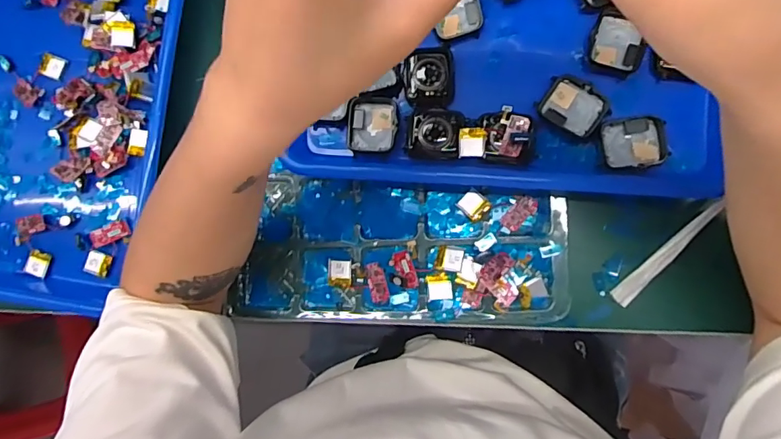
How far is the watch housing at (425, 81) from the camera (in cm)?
35.3
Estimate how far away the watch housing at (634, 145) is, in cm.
33.6
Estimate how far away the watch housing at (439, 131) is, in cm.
35.0
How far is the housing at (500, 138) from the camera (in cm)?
34.4
